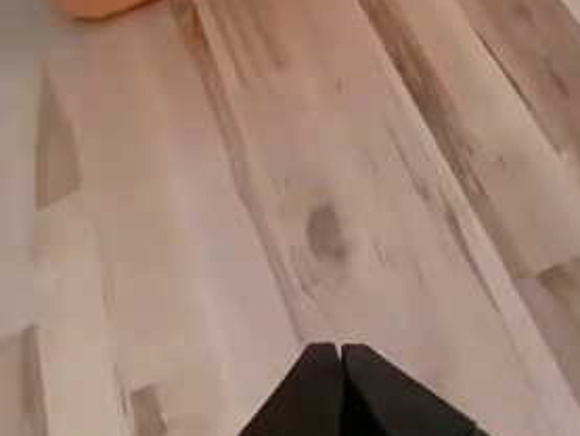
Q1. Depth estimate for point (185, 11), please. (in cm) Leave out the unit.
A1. 42.7

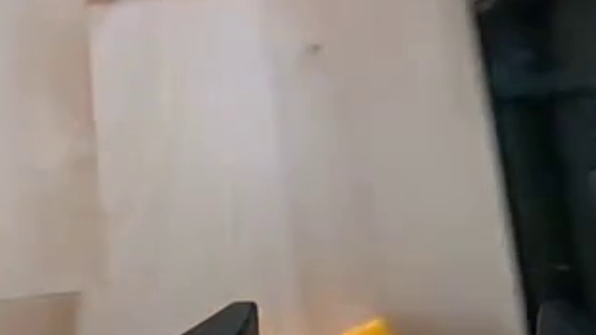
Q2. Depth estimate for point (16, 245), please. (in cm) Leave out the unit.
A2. 15.0

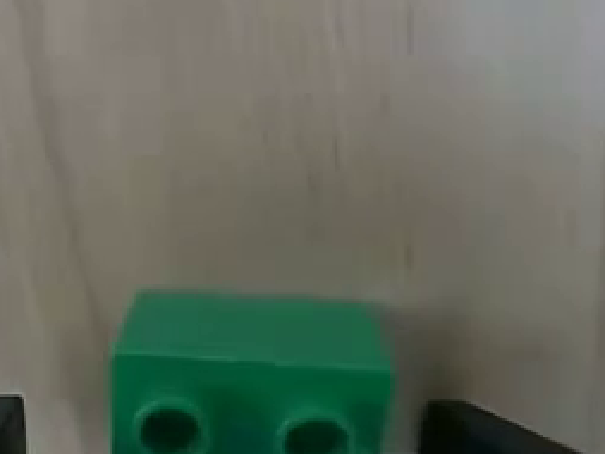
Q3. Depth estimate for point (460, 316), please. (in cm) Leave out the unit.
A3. 10.5

